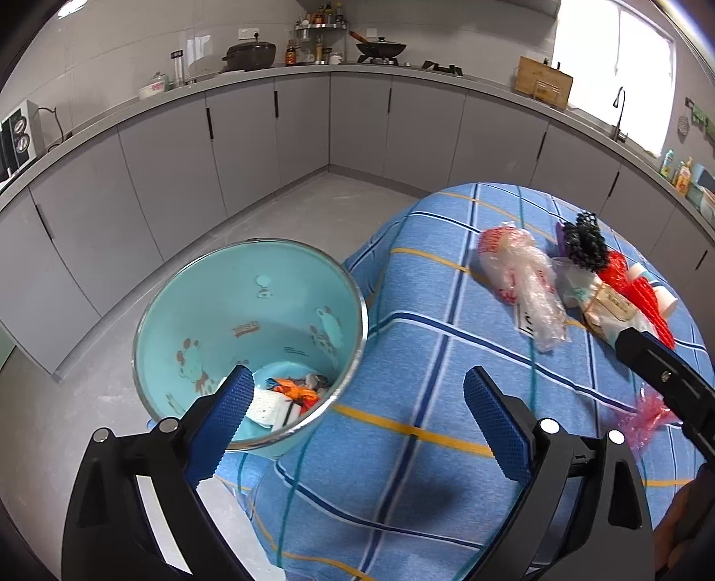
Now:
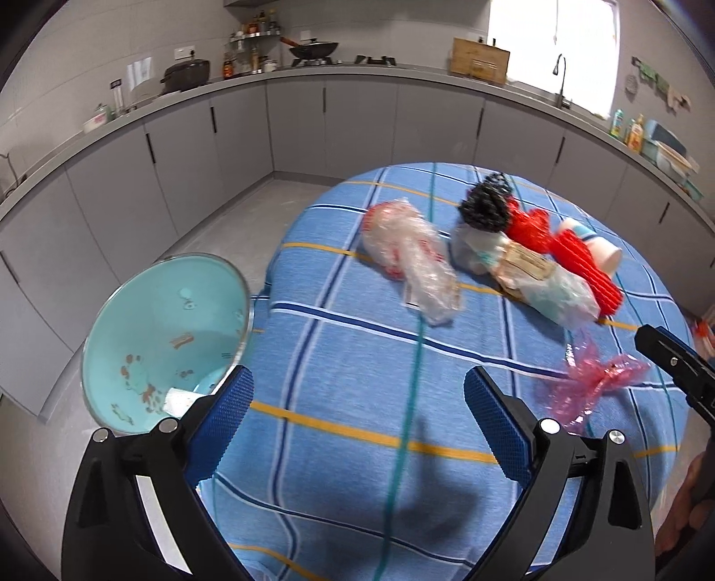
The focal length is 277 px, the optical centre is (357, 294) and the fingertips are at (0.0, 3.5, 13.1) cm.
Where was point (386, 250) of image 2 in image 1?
[506, 274]
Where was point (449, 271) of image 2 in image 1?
[558, 303]
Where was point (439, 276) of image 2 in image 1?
[552, 307]
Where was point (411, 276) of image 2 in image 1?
[529, 303]
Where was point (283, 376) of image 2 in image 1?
[414, 392]
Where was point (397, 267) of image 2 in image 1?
[513, 292]
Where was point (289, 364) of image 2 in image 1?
[422, 380]
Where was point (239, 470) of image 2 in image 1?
[335, 484]
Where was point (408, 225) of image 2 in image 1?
[529, 254]
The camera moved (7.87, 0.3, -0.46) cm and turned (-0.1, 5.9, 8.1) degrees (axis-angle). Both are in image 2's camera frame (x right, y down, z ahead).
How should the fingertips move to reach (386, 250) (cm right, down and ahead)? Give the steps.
Same point in image 1: (506, 274)
Lens distortion: too large to triangulate
Estimated depth ≈ 22.7 cm
Right of the camera = (x − centre x) × depth ÷ focal length = (386 − 357) × 22.7 ÷ 277 = 2.4 cm
Down from the camera = (y − centre y) × depth ÷ focal length = (250 − 294) × 22.7 ÷ 277 = -3.6 cm
From the fingertips = (right, down, depth) − fingertips = (2.4, -3.6, 22.7) − (0.0, 3.5, 13.1) = (2.4, -7.1, 9.6) cm
Is that point where the fingertips would close? no
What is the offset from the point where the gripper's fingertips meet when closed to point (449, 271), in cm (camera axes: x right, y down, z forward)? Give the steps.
Same point in image 1: (558, 303)
Lens distortion: too large to triangulate
Estimated depth ≈ 21.3 cm
Right of the camera ≈ 7.3 cm
Down from the camera ≈ -1.8 cm
From the fingertips = (right, down, depth) − fingertips = (7.3, -1.8, 21.3) − (0.0, 3.5, 13.1) = (7.3, -5.3, 8.2) cm
Is that point where the fingertips would close? no
